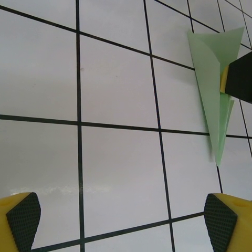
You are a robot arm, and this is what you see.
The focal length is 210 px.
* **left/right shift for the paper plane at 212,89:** 0.125 m right
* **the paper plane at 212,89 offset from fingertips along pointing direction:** 0.208 m
